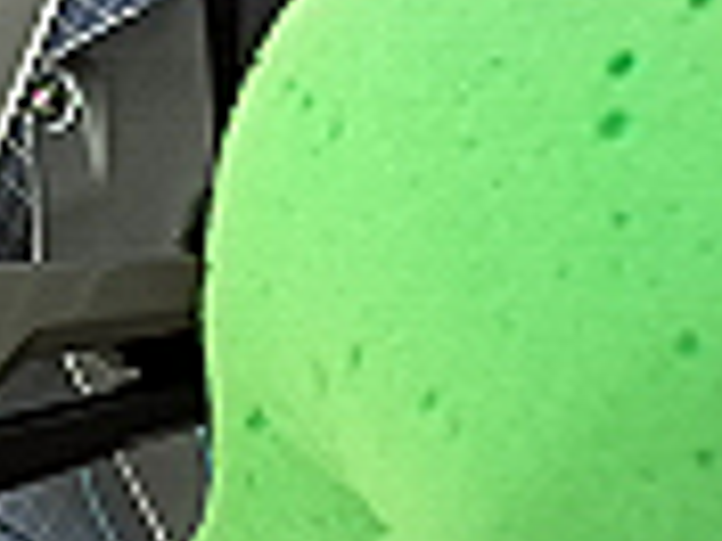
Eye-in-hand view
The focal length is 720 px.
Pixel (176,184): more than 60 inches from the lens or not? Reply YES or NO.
NO
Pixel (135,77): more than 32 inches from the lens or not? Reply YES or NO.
NO
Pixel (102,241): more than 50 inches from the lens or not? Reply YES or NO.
NO
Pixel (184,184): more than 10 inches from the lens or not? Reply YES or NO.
YES
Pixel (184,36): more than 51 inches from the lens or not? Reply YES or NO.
NO
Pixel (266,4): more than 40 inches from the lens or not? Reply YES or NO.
NO
